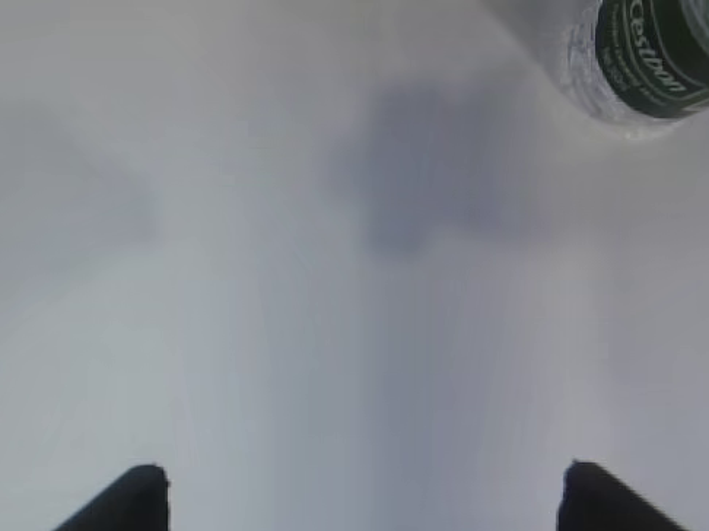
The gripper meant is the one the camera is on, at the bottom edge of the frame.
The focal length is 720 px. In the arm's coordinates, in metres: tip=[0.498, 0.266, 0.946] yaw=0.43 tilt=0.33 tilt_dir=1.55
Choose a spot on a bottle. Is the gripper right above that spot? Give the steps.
Bottle: at (649, 61)
Spot straight below the gripper: (294, 376)
Offset right in the image ~ 0.114 m
Offset up in the image ~ 0.113 m
Image right, in the arm's axes = (cos(yaw), sin(yaw)) = (cos(0.43), sin(0.43)) = (0.909, 0.417)
Image up, in the arm's axes = (-sin(yaw), cos(yaw)) = (-0.417, 0.909)
Move = offset right * image right + offset up * image up = 0.114 * (0.909, 0.417) + 0.113 * (-0.417, 0.909) = (0.057, 0.150) m
Target = tip + move = (0.498, 0.266) + (0.057, 0.150) = (0.555, 0.416) m
Length of the move = sqrt(0.057**2 + 0.150**2) = 0.160 m
Lined up (within 0.02 m)? 0.160 >= 0.02, so no
